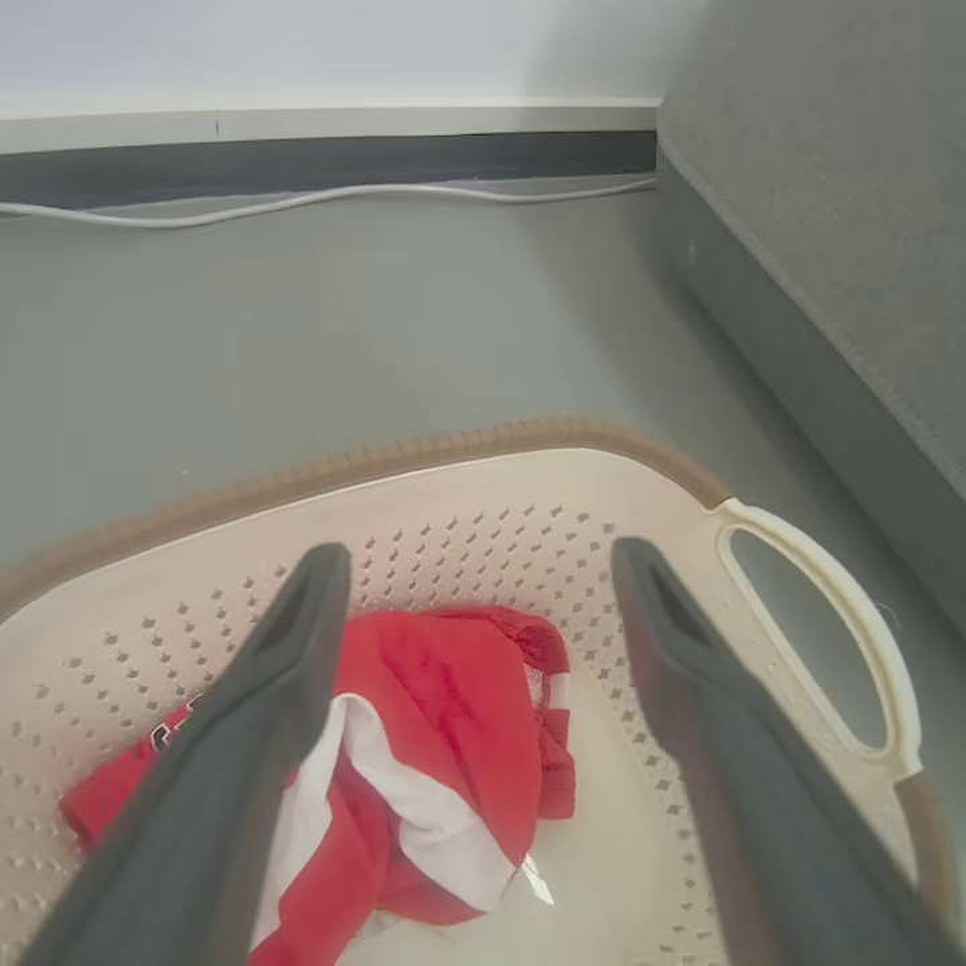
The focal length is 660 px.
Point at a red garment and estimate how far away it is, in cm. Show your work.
Position in the image: (436, 769)
Endpoints: (412, 615), (412, 918)
Apparent span = 918 − 615 = 303 px
Physical span ≈ 13.1 cm
Depth = focal length × physical span / apparent span = 660 × 13.1 / 303 = 28.5 cm
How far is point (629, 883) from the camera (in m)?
0.316
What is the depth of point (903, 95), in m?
0.343
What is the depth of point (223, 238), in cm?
52.2
